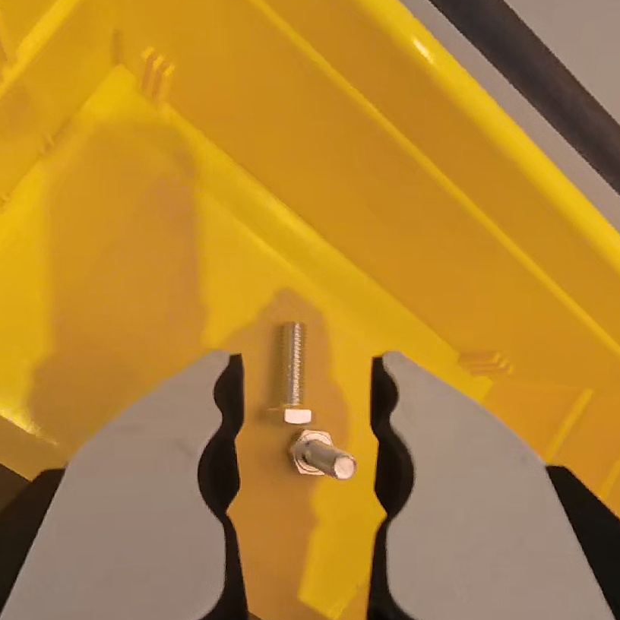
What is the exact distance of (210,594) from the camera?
7.0cm

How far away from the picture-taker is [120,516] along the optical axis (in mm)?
82

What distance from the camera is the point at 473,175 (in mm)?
159

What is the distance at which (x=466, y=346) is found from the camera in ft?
0.79

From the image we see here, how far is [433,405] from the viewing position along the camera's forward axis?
109 mm

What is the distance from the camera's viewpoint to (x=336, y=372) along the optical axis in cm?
23.3

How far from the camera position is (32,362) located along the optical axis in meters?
0.20

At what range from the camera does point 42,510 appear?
8.4 centimetres
